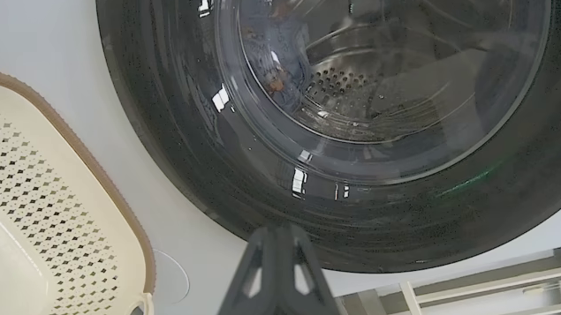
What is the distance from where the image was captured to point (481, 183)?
0.387 m

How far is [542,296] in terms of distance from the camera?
4.342ft

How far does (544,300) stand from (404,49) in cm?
130.9

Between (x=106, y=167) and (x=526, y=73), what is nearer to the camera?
(x=526, y=73)

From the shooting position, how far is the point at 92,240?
1.603 feet

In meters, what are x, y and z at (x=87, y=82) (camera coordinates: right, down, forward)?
(-0.192, -0.074, 0.428)

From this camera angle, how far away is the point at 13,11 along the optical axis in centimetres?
40.2

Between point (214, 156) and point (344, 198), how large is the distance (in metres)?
0.134

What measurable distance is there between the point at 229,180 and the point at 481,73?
9.86 inches

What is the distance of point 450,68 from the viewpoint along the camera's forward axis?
0.386m

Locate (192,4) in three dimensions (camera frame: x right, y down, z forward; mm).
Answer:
(-74, -128, 361)

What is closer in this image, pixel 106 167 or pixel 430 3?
pixel 430 3

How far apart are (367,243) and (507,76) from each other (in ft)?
0.658

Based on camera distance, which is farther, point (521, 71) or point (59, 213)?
point (59, 213)

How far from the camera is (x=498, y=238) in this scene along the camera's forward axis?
39.2 centimetres

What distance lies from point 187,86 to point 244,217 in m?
0.139

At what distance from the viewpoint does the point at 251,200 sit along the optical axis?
0.421 m

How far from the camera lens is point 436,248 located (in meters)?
0.410

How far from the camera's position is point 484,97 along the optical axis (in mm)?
380

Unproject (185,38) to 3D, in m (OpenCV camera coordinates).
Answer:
(-0.081, -0.102, 0.370)

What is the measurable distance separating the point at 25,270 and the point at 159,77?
0.943 feet
